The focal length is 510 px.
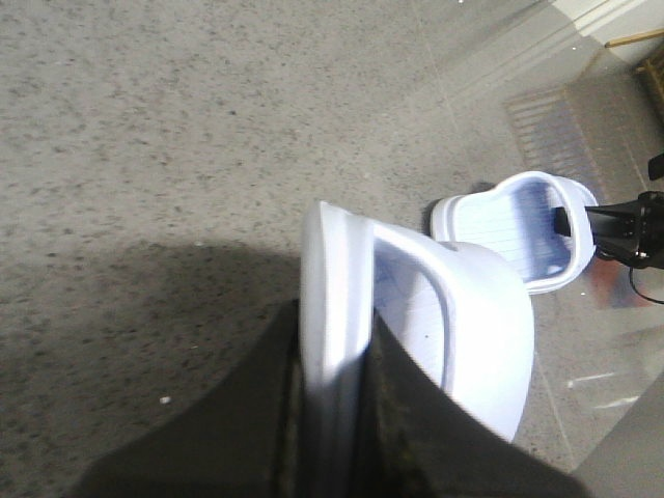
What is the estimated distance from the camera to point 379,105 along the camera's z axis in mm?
392

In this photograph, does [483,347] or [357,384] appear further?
[483,347]

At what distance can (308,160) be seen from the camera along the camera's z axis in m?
0.309

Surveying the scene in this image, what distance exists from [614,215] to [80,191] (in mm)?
452

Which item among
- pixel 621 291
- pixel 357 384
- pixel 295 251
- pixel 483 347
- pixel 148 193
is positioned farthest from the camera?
pixel 621 291

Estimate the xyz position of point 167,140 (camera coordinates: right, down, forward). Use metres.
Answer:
(-0.078, -0.040, 0.242)

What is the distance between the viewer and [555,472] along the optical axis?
0.201 ft

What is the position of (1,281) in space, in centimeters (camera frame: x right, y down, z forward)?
(-11.2, 1.9, 17.4)

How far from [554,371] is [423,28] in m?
0.339

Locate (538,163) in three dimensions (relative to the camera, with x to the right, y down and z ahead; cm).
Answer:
(24.0, -7.3, 59.6)

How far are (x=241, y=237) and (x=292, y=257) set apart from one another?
0.106ft

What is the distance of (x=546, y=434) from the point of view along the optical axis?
0.389 m

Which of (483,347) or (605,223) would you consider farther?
(605,223)

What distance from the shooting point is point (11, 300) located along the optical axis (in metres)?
0.174

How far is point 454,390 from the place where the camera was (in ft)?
0.458

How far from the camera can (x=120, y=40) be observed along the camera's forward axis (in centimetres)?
24.4

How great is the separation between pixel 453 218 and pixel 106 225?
0.241 metres

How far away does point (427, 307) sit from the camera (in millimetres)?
171

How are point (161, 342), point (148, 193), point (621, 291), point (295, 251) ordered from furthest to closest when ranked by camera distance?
point (621, 291) → point (295, 251) → point (148, 193) → point (161, 342)

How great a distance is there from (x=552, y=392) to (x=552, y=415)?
0.065 ft

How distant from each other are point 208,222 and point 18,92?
3.58 inches

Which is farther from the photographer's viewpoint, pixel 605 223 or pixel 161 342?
pixel 605 223

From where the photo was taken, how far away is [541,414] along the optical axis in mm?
394
